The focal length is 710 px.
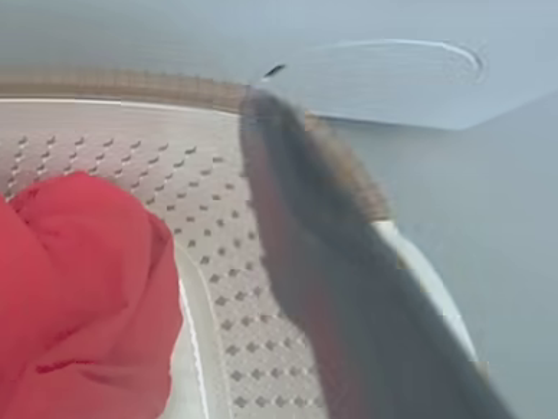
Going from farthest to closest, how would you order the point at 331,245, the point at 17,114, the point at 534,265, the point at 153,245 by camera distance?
the point at 534,265 > the point at 153,245 > the point at 17,114 > the point at 331,245

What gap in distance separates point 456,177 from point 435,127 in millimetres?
52

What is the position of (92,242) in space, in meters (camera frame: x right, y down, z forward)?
(-0.083, 0.016, 0.319)

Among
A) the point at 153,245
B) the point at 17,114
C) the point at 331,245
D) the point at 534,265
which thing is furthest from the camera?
the point at 534,265

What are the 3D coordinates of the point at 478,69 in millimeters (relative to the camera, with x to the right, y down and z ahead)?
(102, -73, 393)

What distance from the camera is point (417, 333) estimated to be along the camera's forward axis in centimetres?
7.6

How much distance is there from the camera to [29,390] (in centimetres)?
27.2

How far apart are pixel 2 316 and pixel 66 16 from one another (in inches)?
5.15

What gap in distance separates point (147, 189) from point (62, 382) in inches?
4.38

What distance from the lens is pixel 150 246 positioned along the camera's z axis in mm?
345

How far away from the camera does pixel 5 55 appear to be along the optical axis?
0.33 meters

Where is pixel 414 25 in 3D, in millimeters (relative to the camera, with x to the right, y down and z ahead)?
(61, -83, 334)

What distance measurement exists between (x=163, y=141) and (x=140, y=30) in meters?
0.05

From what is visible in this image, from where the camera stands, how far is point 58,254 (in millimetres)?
305

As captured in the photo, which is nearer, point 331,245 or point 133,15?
point 331,245

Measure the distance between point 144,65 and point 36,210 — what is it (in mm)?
95

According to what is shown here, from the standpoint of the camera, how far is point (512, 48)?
369mm

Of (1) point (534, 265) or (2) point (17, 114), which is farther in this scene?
(1) point (534, 265)

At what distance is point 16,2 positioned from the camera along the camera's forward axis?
0.933 ft

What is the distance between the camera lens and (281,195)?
0.09 metres

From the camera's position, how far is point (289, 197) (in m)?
0.09
